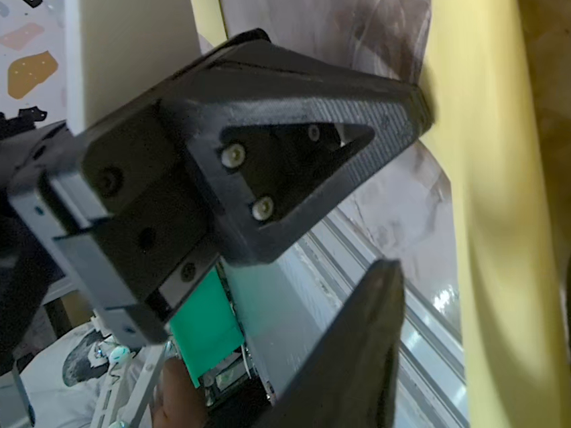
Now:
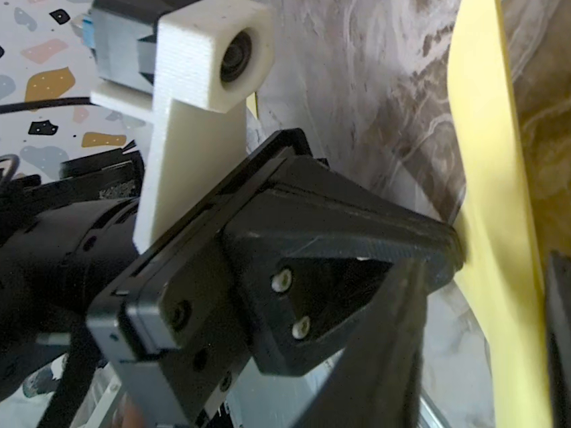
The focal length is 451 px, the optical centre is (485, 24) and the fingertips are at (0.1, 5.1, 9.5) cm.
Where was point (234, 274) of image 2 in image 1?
[178, 151]
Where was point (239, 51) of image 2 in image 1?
out of view
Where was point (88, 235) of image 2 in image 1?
[38, 146]
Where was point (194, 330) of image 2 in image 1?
[130, 199]
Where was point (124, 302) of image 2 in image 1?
[45, 172]
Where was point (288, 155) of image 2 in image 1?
[242, 44]
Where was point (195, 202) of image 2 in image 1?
[141, 92]
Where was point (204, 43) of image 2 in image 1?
out of view
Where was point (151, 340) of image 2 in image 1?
[80, 211]
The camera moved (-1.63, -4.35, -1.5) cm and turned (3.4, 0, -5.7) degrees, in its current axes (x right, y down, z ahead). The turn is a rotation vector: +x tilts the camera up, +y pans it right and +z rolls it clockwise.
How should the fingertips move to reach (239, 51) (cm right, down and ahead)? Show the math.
Same point in image 1: out of view, so can't triangulate
Depth: about 16.1 cm
Right of the camera = (x - centre x) * depth / focal length = (239 - 485) * 16.1 / 451 = -8.8 cm
Down from the camera = (y - centre y) * depth / focal length = (51 - 24) * 16.1 / 451 = 1.0 cm
From the fingertips = (right, down, depth) - fingertips = (-8.8, 1.0, 16.1) - (0.1, 5.1, 9.5) = (-8.9, -4.1, 6.6) cm
Between the fingers? no
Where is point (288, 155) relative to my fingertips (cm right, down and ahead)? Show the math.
Same point in image 1: (242, 44)
Lens distortion: small, but non-square pixels can throw off triangulation
Depth: about 21.5 cm
Right of the camera: about -9.4 cm
Down from the camera: about 5.8 cm
From the fingertips = (right, down, depth) - fingertips = (-9.4, 5.8, 21.5) - (0.1, 5.1, 9.5) = (-9.5, 0.7, 12.0) cm
Between the fingers? no
